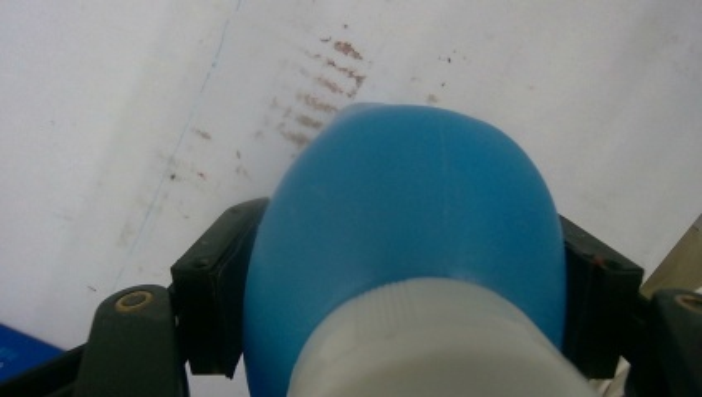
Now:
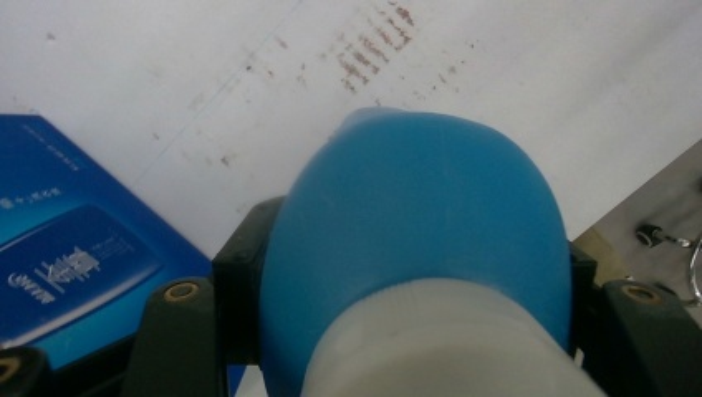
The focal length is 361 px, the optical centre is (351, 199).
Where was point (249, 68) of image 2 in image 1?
[173, 177]
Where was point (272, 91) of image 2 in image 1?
[210, 196]
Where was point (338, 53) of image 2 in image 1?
[277, 124]
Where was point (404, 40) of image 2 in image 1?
[357, 81]
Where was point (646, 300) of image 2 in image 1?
on the gripper
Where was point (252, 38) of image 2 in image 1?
[165, 140]
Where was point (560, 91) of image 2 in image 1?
[587, 81]
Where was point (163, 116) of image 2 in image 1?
[91, 263]
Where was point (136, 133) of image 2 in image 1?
[68, 291]
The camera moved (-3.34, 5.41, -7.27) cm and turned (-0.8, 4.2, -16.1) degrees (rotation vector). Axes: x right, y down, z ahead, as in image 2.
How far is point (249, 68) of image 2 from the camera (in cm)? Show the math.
In image 1: (173, 177)
Lens distortion: small
Without the rotation = (173, 177) rotated by (0.8, -4.2, 16.1) degrees = (153, 117)
Parallax in x = 153 - 249 = -96 px
Pixels from centre = 153 - 351 = -198 px
Depth = (focal length * move right - pixels from centre * move ahead) / parallax = (361 * (-3.34) - (-198) * (-7.27)) / (-96) = (-1205.74 - 1439.46) / (-96) = -2645.2 / (-96) = 27.6 cm
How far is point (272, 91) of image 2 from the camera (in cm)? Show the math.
In image 1: (210, 196)
Lens distortion: small
Without the rotation = (210, 196) rotated by (0.8, -4.2, 16.1) degrees = (186, 147)
Parallax in x = 186 - 272 = -86 px
Pixels from centre = 186 - 351 = -165 px
Depth = (focal length * move right - pixels from centre * move ahead) / parallax = (361 * (-3.34) - (-165) * (-7.27)) / (-86) = (-1205.74 - 1199.55) / (-86) = -2405.29 / (-86) = 28.0 cm
